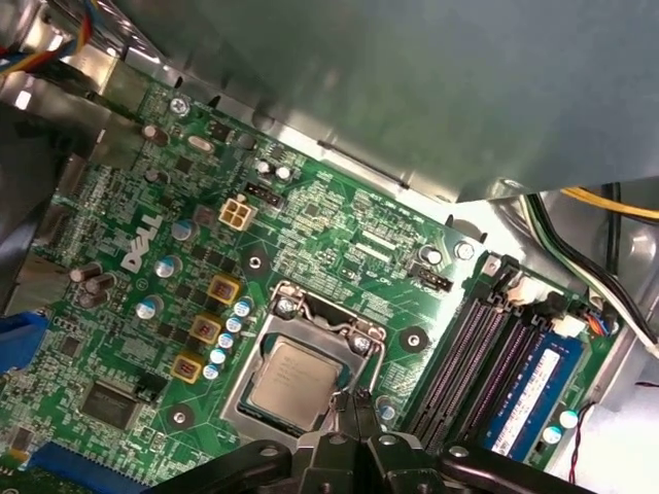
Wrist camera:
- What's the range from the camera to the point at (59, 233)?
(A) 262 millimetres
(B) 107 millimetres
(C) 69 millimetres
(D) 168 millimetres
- (D) 168 millimetres
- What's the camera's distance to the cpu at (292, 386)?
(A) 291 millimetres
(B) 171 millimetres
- (B) 171 millimetres
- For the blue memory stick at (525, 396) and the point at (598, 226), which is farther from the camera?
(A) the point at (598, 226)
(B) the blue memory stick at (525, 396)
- (A) the point at (598, 226)
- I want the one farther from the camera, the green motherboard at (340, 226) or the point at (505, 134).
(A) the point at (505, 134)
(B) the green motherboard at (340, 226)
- (B) the green motherboard at (340, 226)
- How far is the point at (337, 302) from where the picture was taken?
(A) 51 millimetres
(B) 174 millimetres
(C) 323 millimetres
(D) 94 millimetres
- (B) 174 millimetres
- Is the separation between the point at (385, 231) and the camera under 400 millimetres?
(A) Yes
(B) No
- (A) Yes
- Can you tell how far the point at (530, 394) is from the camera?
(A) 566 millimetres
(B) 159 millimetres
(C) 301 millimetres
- (B) 159 millimetres
